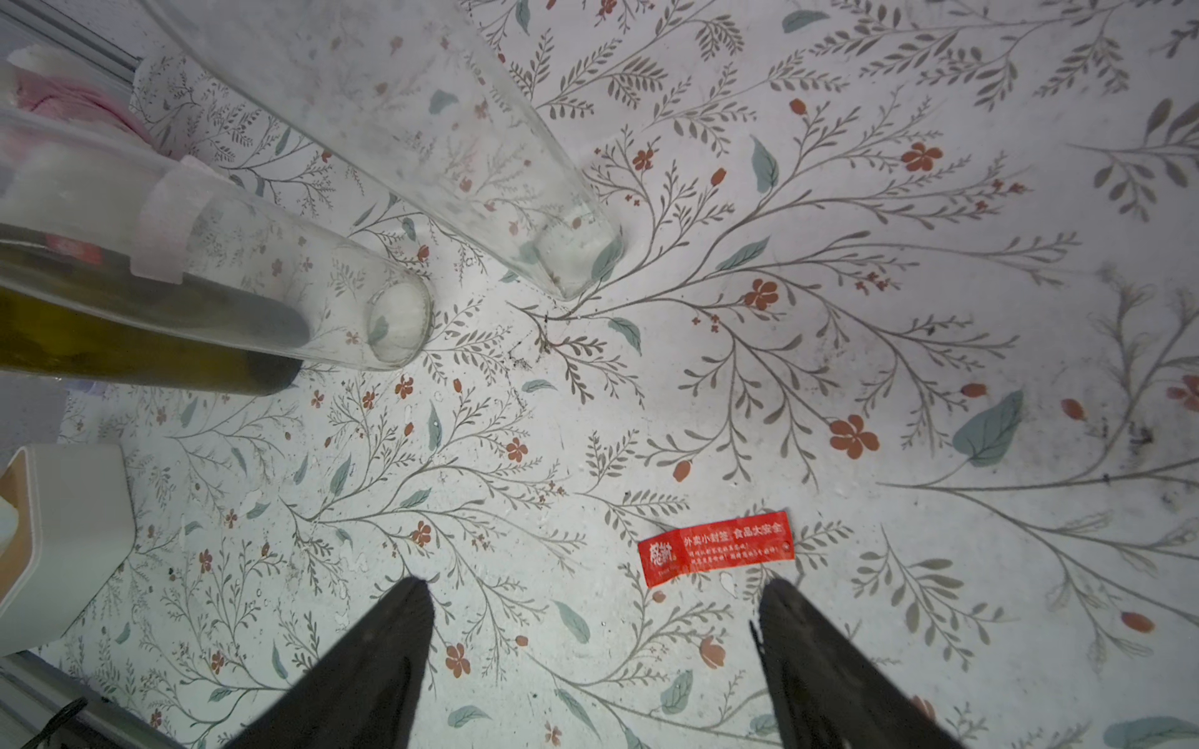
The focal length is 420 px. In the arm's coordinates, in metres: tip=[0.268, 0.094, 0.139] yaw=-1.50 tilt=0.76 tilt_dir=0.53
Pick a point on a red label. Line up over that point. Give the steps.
Red label: pixel (716, 547)
Where the gripper would land: (699, 524)
Error right in the picture ≈ 0.007 m
Error up in the picture ≈ -0.010 m
Picture right, in the arm's axes = (cos(yaw), sin(yaw)) = (cos(-1.50), sin(-1.50)) = (0.071, -0.997)
Picture up, in the arm's axes = (-sin(yaw), cos(yaw)) = (0.997, 0.071)
Move = error right × picture right + error up × picture up = 0.007 × (0.071, -0.997) + (-0.010) × (0.997, 0.071) = (-0.009, -0.008) m
Target = tip + move = (0.268, 0.094) + (-0.009, -0.008) = (0.259, 0.086) m
Length of the move = √((-0.009)² + (-0.008)²) = 0.012 m
Lined up before moving (within 0.02 m)? 0.012 < 0.02, so yes
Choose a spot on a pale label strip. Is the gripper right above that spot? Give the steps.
Pale label strip: pixel (158, 221)
Where the gripper would land: (699, 524)
Error right in the picture ≈ -0.190 m
Error up in the picture ≈ 0.120 m
Picture right, in the arm's axes = (cos(yaw), sin(yaw)) = (cos(-1.50), sin(-1.50)) = (0.071, -0.997)
Picture up, in the arm's axes = (-sin(yaw), cos(yaw)) = (0.997, 0.071)
Move = error right × picture right + error up × picture up = -0.190 × (0.071, -0.997) + 0.120 × (0.997, 0.071) = (0.106, 0.198) m
Target = tip + move = (0.268, 0.094) + (0.106, 0.198) = (0.374, 0.292) m
Length of the move = √(0.106² + 0.198²) = 0.225 m
Lined up (within 0.02 m)? 0.225 ≥ 0.02, so no
